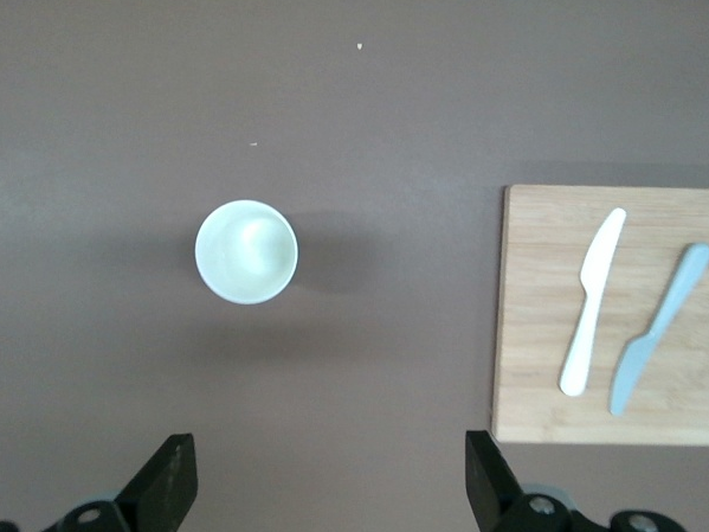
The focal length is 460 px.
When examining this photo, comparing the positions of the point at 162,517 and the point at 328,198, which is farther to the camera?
the point at 328,198

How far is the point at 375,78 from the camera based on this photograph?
408 millimetres

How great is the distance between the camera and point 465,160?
413 mm

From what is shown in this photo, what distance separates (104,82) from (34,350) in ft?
0.835

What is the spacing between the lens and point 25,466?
43.6 cm

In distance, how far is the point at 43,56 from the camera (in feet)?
1.336

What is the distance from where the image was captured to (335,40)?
40.6 centimetres

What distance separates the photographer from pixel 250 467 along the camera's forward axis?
0.436m

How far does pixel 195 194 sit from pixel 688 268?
44.7 centimetres

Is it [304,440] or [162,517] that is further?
[304,440]

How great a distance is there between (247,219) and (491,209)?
0.218 metres

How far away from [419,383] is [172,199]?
0.284 metres

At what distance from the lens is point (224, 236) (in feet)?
1.279

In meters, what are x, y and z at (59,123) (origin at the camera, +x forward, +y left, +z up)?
(0.412, 0.264, 0.127)

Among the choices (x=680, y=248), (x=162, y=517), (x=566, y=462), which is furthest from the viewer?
(x=566, y=462)

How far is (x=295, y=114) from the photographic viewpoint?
0.411 metres

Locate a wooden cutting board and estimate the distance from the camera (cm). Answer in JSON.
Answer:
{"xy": [546, 378], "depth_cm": 41.7}

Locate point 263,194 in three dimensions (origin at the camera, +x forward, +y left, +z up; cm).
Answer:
(41.7, 8.2, 6.4)
